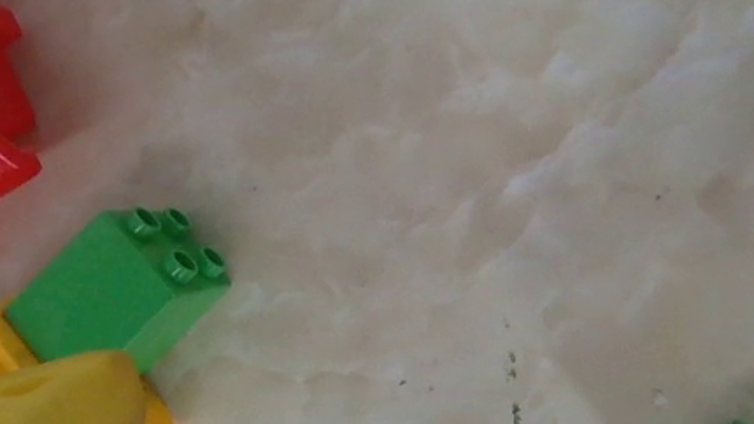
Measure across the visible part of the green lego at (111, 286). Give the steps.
Real size ≈ 4.1 cm
Edges: (69, 244), (170, 346)
Size in the image = sqrt((170 - 69)^2 + (346 - 244)^2) = 144 px
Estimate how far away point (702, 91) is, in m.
0.20
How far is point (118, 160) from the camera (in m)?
0.22
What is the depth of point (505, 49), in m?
0.21
